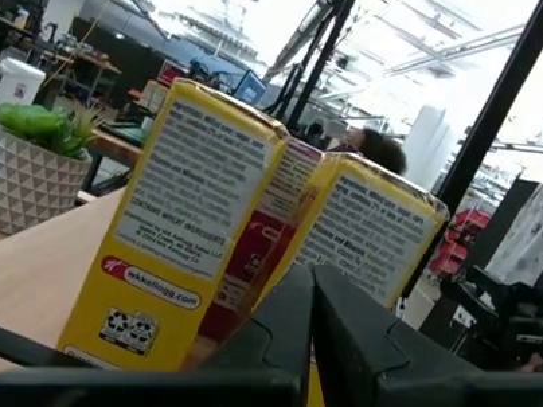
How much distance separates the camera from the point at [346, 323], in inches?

Looks like 2.9 in.

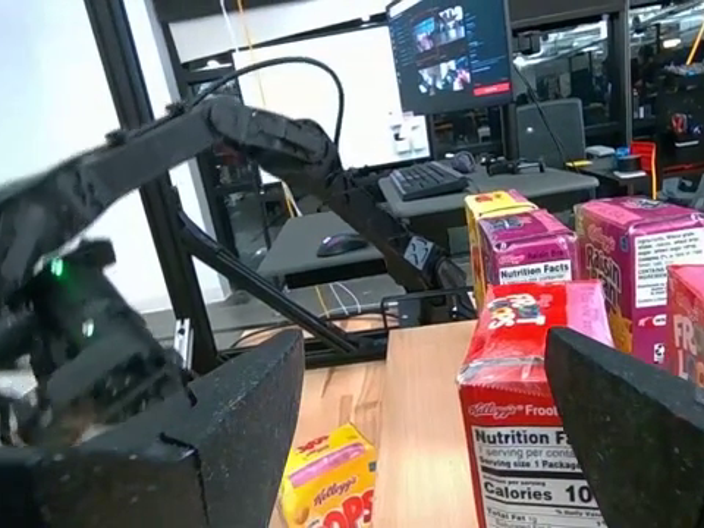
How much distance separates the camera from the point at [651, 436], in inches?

Looks like 2.6 in.

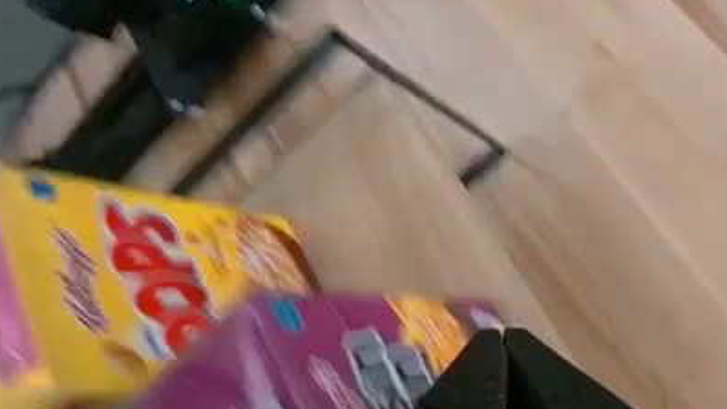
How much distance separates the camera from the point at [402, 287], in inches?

Looks like 9.2 in.

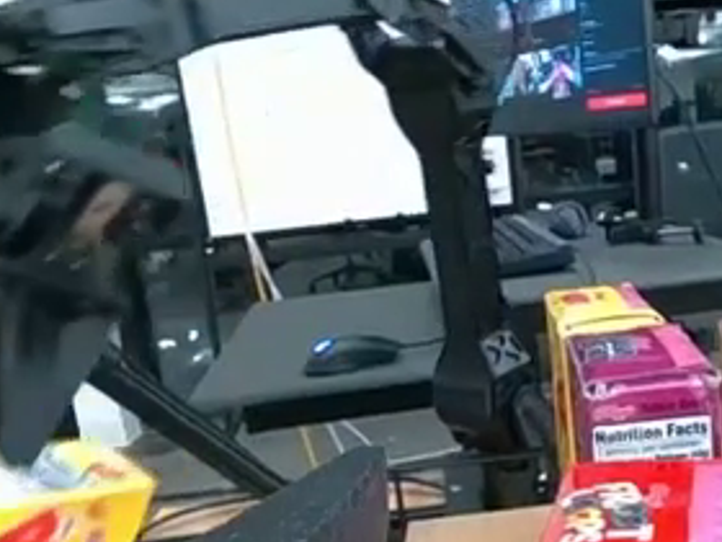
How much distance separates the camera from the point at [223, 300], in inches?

Looks like 140.5 in.

